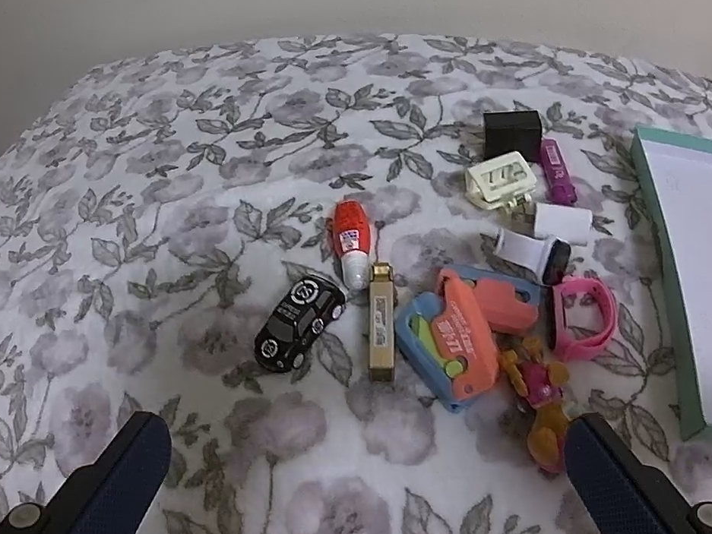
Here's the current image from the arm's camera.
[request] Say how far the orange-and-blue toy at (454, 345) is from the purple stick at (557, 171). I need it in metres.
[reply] They're about 0.205 m apart.
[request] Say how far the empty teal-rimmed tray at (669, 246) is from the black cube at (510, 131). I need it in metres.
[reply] They're about 0.167 m apart.
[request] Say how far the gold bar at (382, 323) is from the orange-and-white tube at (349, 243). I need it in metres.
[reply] They're about 0.073 m apart.
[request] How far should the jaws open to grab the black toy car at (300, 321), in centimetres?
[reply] It measures about 3.4 cm.
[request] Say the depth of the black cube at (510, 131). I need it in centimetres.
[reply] 37.5 cm, roughly.
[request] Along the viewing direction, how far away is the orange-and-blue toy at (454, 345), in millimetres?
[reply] Roughly 269 mm from the viewpoint.
